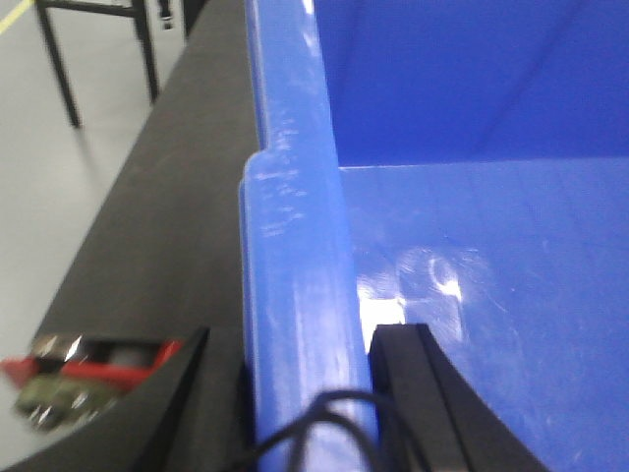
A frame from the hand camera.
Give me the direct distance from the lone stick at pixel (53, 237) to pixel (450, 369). I can't answer that: there isn't a lone stick in the photo.
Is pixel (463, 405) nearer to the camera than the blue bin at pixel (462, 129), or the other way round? Pixel (463, 405).
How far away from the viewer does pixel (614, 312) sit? 292 millimetres.
